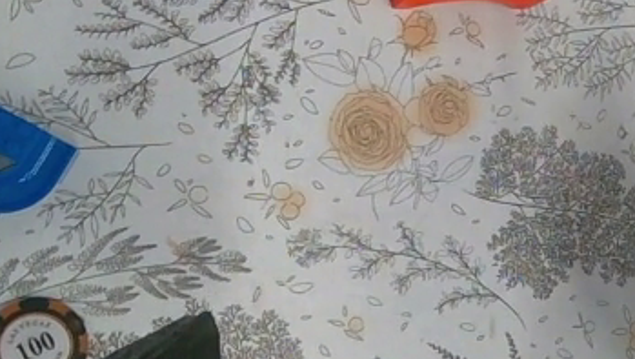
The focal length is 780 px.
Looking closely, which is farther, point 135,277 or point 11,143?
point 135,277

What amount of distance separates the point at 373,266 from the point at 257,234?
0.058m

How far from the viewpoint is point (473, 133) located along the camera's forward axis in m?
0.393

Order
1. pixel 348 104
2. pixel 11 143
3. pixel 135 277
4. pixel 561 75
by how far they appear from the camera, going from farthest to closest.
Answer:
pixel 561 75 → pixel 348 104 → pixel 135 277 → pixel 11 143

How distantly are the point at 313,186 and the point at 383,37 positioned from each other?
8.0 centimetres

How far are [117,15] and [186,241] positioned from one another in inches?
3.94

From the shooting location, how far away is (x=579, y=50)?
41.0 cm

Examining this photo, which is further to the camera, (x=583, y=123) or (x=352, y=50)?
(x=583, y=123)

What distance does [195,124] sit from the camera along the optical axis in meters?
0.362

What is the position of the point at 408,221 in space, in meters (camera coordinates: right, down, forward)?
(0.045, 0.021, 0.382)

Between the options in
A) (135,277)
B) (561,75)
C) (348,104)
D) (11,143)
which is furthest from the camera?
(561,75)

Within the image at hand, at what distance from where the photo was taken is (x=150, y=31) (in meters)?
0.360

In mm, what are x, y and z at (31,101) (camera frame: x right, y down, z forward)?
(-114, -31, 347)

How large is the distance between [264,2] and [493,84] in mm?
120

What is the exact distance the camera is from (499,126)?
0.396 metres

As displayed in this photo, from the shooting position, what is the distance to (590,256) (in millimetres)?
405

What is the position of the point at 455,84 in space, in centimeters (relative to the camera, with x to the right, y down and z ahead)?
(7.0, -4.7, 39.2)

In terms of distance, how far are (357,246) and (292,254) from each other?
0.032 m

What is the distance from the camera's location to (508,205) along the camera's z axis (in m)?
0.396

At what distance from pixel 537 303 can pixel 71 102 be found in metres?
0.240

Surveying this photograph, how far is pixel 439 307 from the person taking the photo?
1.258 ft

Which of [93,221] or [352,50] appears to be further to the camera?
[352,50]

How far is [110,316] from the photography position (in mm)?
349
